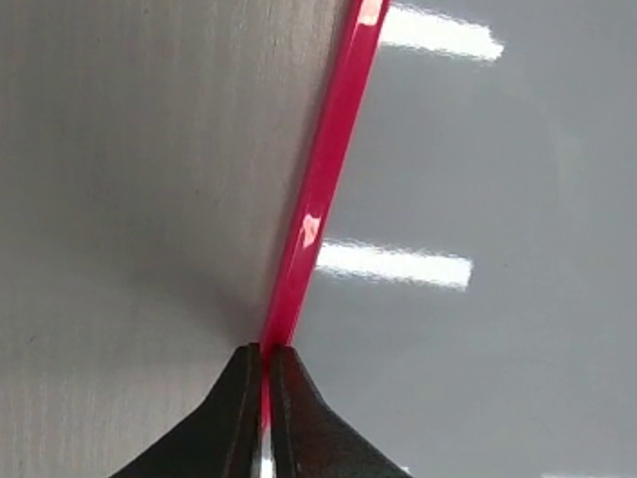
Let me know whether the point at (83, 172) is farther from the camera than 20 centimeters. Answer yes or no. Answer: No
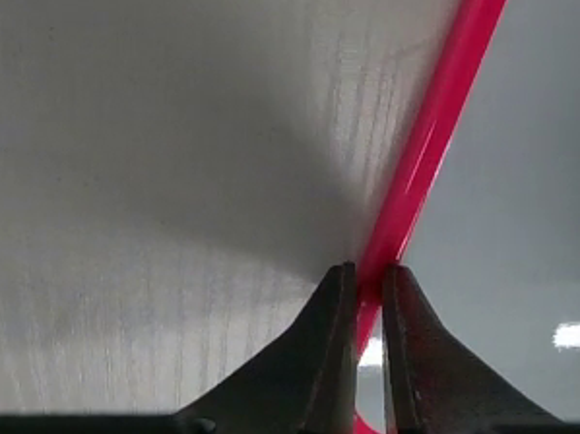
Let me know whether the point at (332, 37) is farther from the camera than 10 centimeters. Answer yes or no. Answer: Yes
